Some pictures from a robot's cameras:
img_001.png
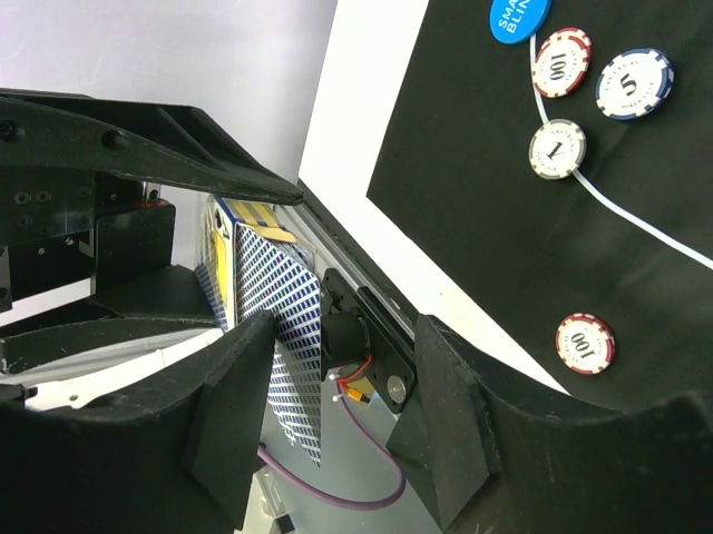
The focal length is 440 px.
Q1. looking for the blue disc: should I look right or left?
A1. Right

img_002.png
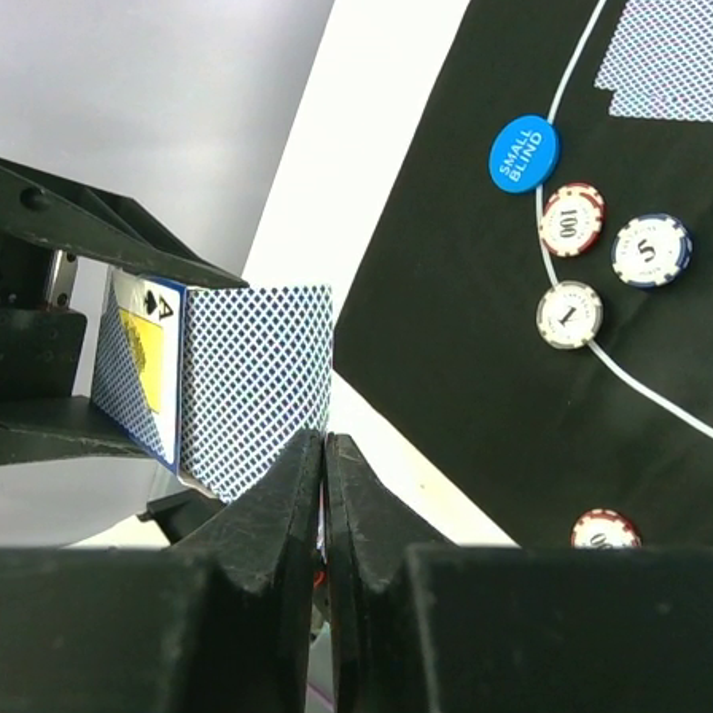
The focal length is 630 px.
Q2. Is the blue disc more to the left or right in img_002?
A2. Right

